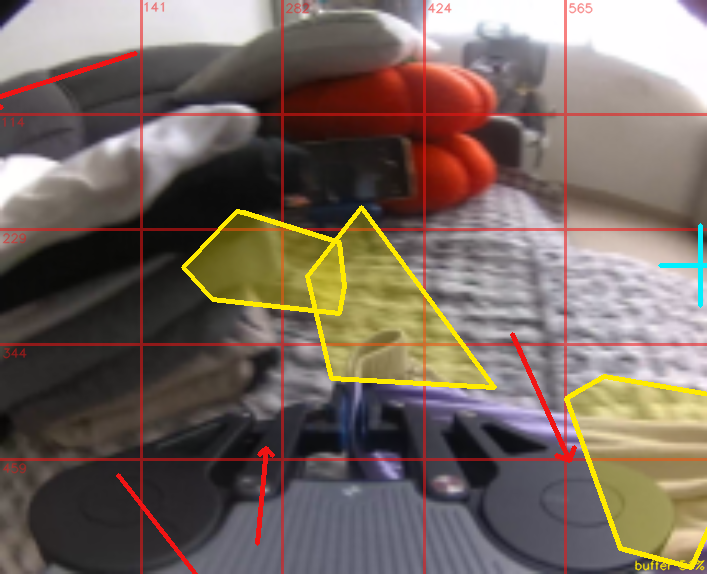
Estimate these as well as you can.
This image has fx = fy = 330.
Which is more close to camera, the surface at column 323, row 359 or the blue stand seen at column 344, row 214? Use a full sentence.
Of the surface at column 323, row 359 and the blue stand seen at column 344, row 214, the camera is closer to the surface at column 323, row 359.
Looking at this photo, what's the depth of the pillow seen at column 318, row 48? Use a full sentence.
The image puts the pillow seen at column 318, row 48 at a depth of 325 millimetres.
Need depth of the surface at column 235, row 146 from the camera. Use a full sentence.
The surface at column 235, row 146 is at a depth of 112 millimetres.
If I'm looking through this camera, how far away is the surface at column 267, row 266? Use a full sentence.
The range from the camera to the surface at column 267, row 266 is 175 millimetres.
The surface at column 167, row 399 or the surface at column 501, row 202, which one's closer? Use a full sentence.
Between the surface at column 501, row 202 and the surface at column 167, row 399, the one that comes first in depth is the surface at column 167, row 399.
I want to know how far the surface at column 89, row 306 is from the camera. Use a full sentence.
Seen from the camera, the surface at column 89, row 306 lies at a depth of 132 millimetres.
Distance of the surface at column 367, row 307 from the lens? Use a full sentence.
As far as I can tell, the surface at column 367, row 307 is 284 millimetres from the camera.
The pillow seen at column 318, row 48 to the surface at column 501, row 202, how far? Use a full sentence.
The pillow seen at column 318, row 48 and the surface at column 501, row 202 sit about 368 millimetres from each other.
